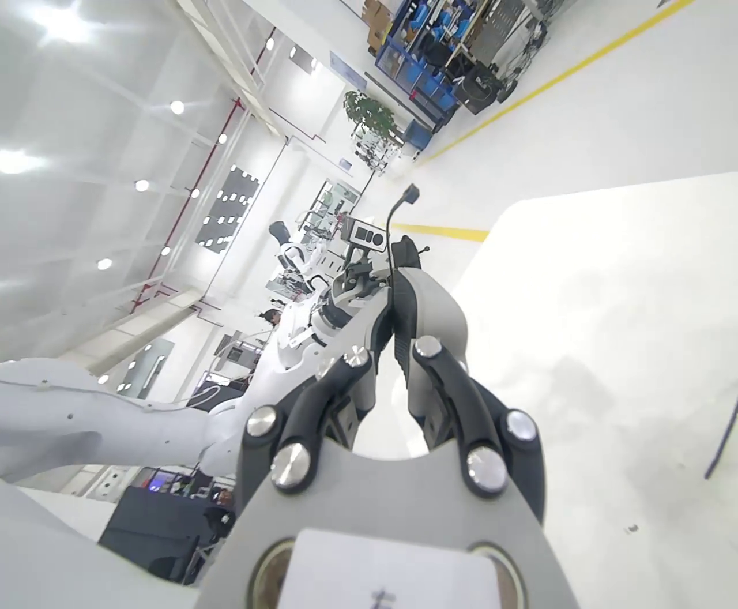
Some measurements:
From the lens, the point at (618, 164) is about 1.28 meters away.
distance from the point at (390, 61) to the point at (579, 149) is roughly 4.04 meters
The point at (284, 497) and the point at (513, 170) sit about 2.47 meters from each other.
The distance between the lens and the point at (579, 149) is 1.56 meters.
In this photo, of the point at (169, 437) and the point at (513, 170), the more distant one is the point at (513, 170).
